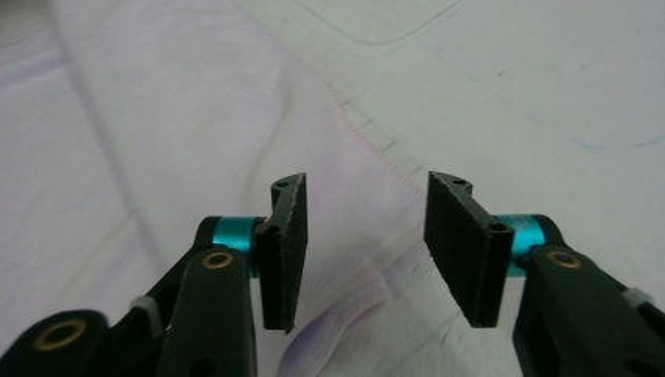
Q1. how far pixel <555, 327> from pixel <432, 62>
(Unit: centimetres)
A1. 17.0

Q2. Say the depth of pixel <21, 121>. (Unit: centimetres)
A2. 24.1

Q3. Pixel <541, 18> vs pixel <555, 327>: is the first one farther from the camera?
A3. yes

Q4. Distance of pixel <432, 62> from the lens? (Unit: centimetres)
A4. 19.5

Q5. From the camera, how far is pixel <598, 299>? (Unit: centimetres)
A5. 5.7

